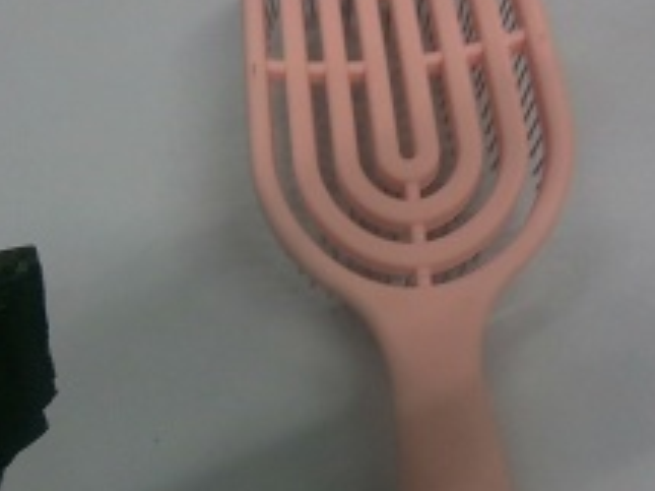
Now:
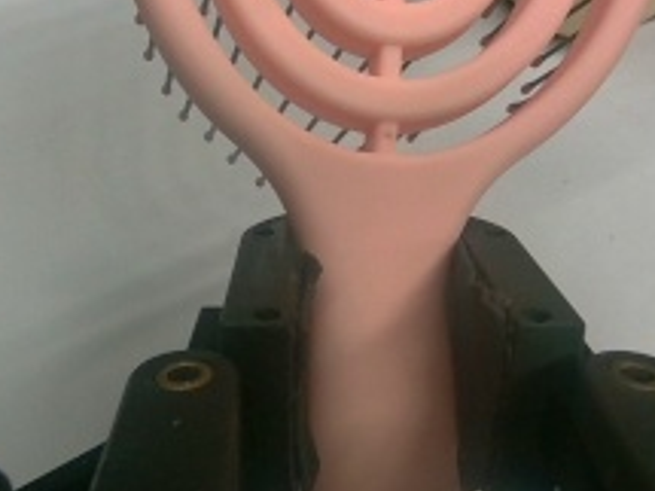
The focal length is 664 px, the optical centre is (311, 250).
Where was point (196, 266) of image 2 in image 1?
[603, 230]
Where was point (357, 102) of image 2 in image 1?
moved
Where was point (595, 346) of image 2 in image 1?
out of view
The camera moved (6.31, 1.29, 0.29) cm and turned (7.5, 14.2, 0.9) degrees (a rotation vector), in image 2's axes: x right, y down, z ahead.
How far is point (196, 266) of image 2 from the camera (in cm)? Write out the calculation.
In image 1: (603, 230)
Lens distortion: small
Without the rotation = (603, 230) rotated by (-7.5, -14.2, -0.9) degrees = (423, 313)
Disparity in x = 423 - 196 = 227 px
Pixels from centre = 423 - 311 = 112 px
Depth = (focal length × move right - pixels from centre × move ahead) / disparity = (664 × 6.31 - 112 × 0.29) / 227 = (4189.84 - 32.48) / 227 = 4157.36 / 227 = 18.3 cm
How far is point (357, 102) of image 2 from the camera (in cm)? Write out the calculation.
In image 1: it moved, so can't triangulate
Estimated depth ≈ 7.4 cm
